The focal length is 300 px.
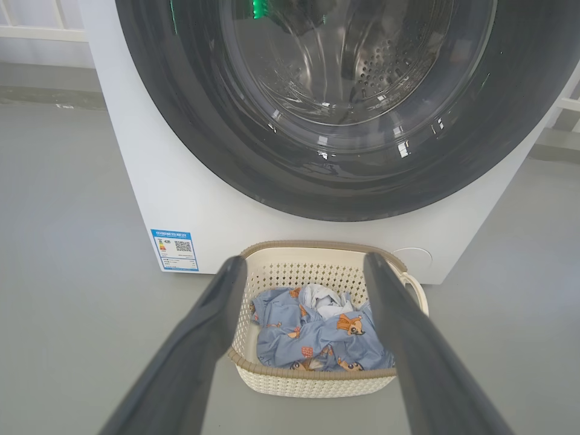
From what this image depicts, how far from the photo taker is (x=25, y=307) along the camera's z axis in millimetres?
521

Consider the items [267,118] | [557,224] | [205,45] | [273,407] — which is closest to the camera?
[205,45]

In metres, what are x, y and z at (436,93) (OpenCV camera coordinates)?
(0.184, -0.156, 0.355)

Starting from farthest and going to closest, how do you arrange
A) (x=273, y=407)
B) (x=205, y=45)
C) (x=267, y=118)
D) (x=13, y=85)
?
(x=13, y=85) → (x=273, y=407) → (x=267, y=118) → (x=205, y=45)

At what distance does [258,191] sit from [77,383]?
1.266ft

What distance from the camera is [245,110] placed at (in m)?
0.359

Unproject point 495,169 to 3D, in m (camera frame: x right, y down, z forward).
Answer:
(0.306, -0.072, 0.416)

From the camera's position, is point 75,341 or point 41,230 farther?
point 41,230

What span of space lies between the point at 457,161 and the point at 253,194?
276 mm

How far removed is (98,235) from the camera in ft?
2.141

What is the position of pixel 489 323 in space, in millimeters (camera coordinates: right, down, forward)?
(385, 207, 546)

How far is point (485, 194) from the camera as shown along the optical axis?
0.447m

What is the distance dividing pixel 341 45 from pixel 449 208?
302mm

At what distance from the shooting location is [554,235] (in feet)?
2.451

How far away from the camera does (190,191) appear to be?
45.1 centimetres

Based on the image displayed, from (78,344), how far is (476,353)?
0.666m

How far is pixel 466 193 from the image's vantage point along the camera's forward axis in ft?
1.463

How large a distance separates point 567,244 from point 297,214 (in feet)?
2.585

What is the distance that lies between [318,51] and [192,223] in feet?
1.049

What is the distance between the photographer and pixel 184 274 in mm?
598

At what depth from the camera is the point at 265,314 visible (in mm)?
511

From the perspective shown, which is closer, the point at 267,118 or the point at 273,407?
the point at 267,118
